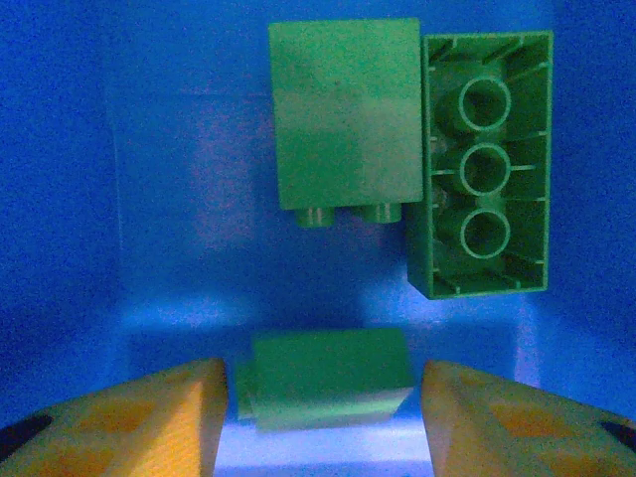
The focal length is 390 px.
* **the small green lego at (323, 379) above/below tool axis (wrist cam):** 0.2 cm up
